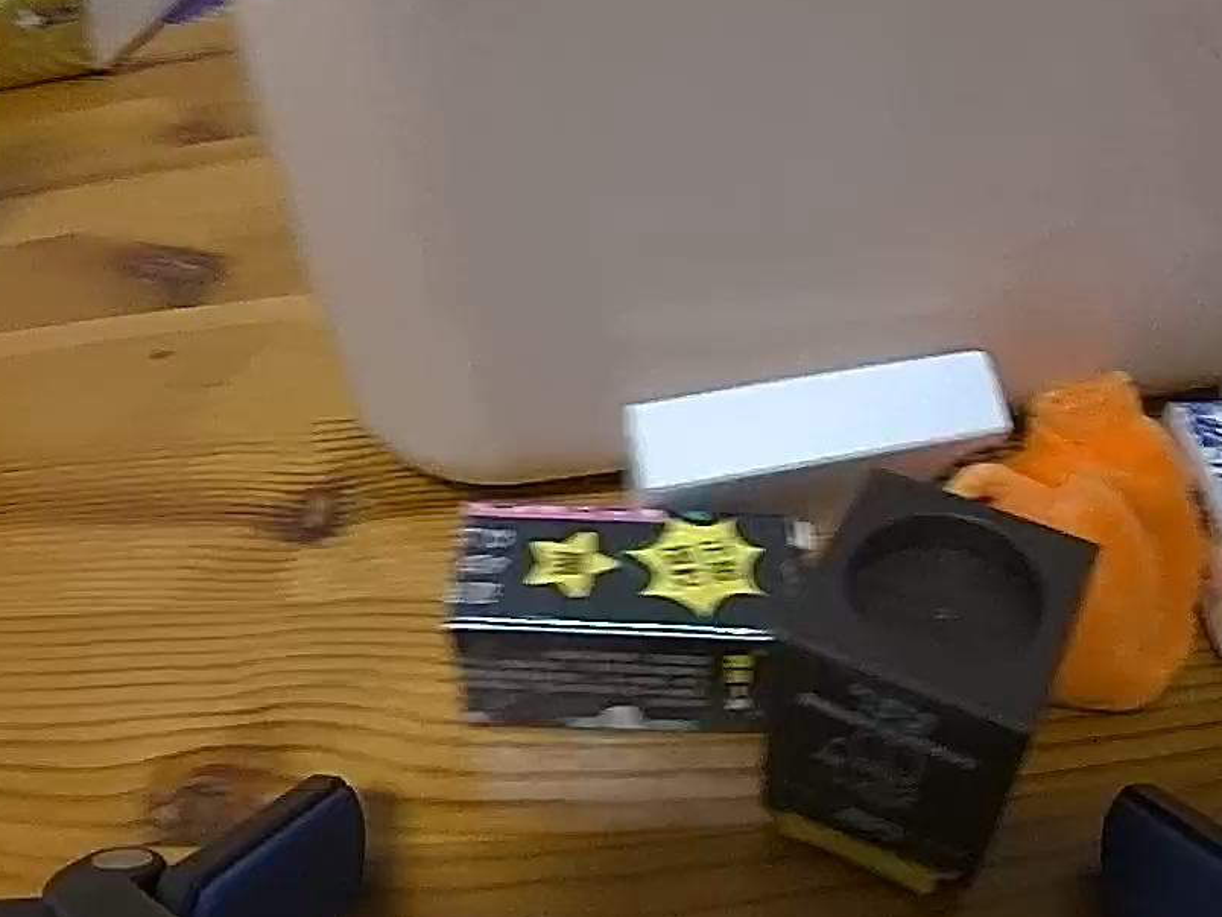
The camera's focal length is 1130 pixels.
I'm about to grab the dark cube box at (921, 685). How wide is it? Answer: It measures about 3.2 cm.
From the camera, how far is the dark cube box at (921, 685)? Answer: The camera is 12.5 cm from the dark cube box at (921, 685).
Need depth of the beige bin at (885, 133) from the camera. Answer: The depth is 15.6 cm.
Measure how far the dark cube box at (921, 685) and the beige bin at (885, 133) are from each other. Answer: 8.0 cm or so.
